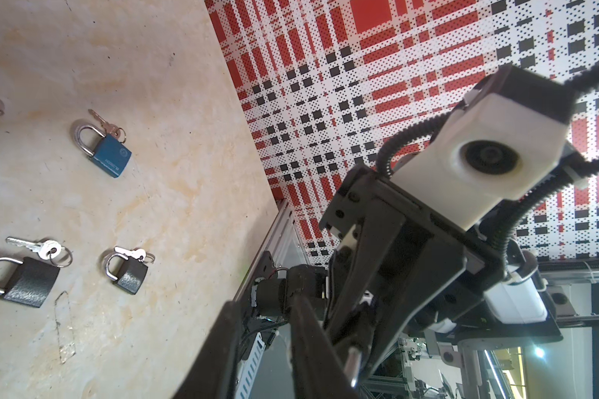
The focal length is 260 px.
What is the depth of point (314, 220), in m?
0.781
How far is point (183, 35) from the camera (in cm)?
49.1
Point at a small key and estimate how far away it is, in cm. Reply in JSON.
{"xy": [46, 248], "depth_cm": 23.8}
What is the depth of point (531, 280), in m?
0.288
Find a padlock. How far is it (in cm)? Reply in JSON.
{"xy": [110, 154], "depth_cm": 29.9}
